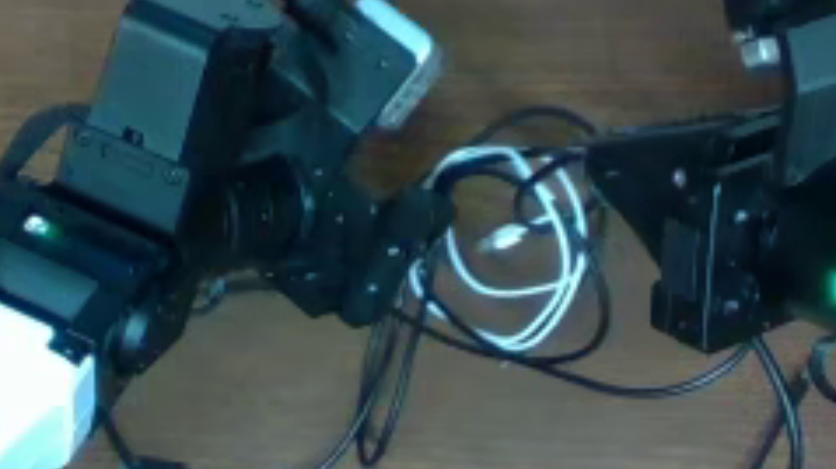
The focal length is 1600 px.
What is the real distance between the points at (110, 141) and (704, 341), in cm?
22.0
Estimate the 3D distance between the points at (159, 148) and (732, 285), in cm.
20.4
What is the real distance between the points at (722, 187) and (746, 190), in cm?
1.3
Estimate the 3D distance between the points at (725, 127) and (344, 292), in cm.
20.3
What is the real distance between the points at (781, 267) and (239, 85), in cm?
20.1
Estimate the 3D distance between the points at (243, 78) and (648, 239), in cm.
16.1
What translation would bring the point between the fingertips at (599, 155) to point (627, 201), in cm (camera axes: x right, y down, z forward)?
0.7, 1.9, -1.8
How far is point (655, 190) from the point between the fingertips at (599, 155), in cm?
2.8
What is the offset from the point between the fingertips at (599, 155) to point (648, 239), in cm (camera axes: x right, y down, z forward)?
1.2, 3.4, -2.9
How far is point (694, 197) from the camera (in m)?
0.517
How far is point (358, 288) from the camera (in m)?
0.703
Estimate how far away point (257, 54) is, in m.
0.582
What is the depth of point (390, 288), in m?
0.695
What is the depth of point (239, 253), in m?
0.646
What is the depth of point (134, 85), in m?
0.566
